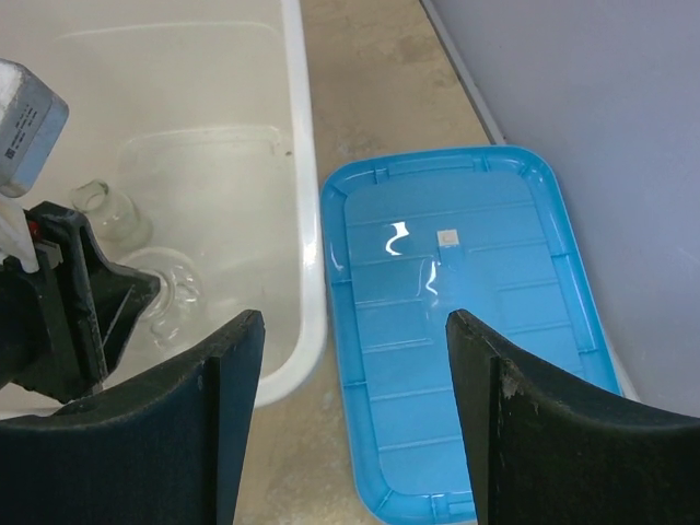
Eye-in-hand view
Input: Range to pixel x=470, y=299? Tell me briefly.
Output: Roughly 0.440 meters from the viewpoint.
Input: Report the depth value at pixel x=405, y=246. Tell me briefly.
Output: 0.457 meters from the camera.
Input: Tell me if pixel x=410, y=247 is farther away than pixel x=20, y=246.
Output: Yes
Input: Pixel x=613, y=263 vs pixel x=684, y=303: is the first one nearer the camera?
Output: No
